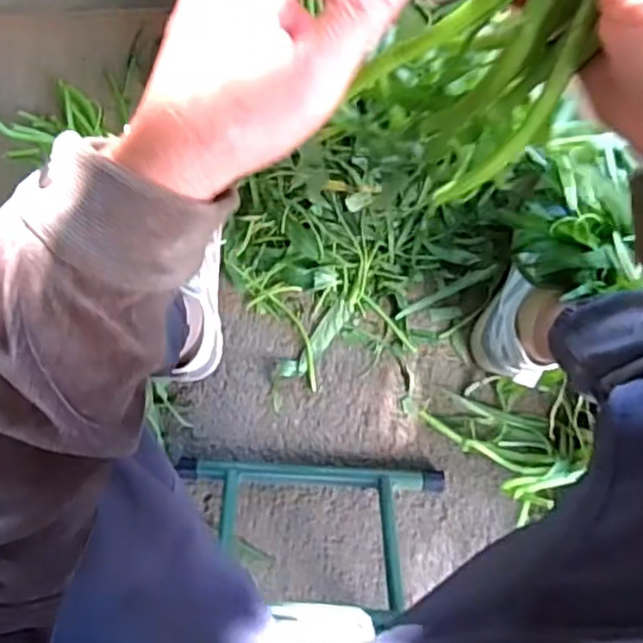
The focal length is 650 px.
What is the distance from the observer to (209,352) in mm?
727

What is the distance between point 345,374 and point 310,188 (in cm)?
22.2

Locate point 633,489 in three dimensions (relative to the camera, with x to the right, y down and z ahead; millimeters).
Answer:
(143, 75, 355)

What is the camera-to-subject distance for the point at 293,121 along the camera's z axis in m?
0.219

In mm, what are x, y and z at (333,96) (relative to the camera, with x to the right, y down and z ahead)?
(4, -81, 225)

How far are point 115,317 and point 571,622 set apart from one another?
0.282m

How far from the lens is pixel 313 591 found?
2.703ft

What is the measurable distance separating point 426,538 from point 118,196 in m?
0.686

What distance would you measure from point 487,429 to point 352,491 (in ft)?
0.551

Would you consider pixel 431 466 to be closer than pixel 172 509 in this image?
No

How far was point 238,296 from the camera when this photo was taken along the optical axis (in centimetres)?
76.5

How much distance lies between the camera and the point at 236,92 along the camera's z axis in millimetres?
207

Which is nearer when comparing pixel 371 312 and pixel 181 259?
pixel 181 259

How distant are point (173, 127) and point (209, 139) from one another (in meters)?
0.013

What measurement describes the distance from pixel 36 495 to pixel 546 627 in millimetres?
270

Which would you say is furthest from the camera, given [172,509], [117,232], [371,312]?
[371,312]

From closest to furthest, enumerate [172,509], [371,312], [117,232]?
[117,232], [172,509], [371,312]

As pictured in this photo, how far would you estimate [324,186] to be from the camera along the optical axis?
0.713 meters

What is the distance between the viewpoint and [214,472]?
31.30 inches

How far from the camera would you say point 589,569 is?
0.372m

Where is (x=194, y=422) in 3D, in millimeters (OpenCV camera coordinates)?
(-159, 117, 791)

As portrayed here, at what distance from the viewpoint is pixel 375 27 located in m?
0.226

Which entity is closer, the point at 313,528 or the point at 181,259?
the point at 181,259
